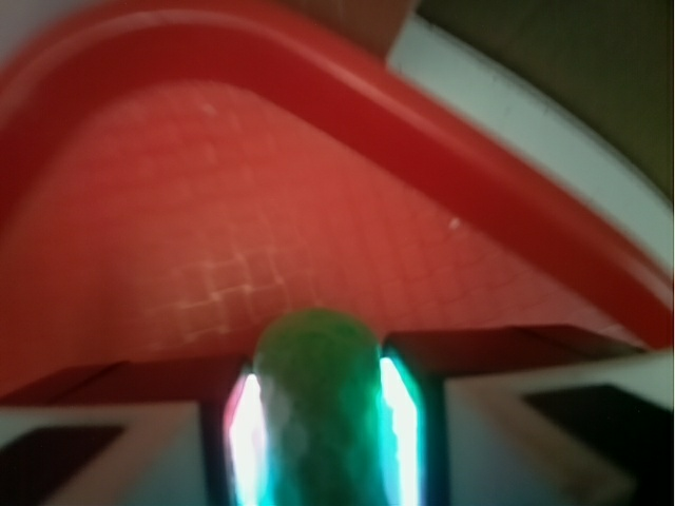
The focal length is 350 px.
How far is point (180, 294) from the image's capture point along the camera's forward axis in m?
0.08

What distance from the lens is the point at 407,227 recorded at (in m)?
0.10

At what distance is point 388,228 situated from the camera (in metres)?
0.09

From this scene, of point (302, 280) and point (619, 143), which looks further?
point (619, 143)

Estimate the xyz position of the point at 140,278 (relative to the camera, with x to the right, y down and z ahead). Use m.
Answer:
(-0.042, 0.005, 0.081)

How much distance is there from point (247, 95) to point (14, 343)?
3.27 inches

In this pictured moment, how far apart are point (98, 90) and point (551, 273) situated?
0.13 metres

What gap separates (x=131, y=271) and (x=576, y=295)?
0.408 feet

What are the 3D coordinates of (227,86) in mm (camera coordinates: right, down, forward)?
(-25, -46, 92)

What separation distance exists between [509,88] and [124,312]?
13.4cm

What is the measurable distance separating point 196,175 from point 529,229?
8.8cm

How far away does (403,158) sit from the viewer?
90mm

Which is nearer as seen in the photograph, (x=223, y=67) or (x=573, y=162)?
(x=223, y=67)

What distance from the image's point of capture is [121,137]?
0.08m

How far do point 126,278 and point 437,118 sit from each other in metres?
0.08

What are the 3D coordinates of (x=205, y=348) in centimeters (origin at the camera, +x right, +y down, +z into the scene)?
(-2.7, 2.1, 8.1)

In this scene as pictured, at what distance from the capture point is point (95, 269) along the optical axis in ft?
0.26

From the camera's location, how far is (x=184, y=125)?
3.44 inches

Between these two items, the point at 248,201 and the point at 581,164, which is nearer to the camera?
the point at 248,201

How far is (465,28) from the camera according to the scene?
10.8 cm

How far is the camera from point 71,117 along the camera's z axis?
0.08 m
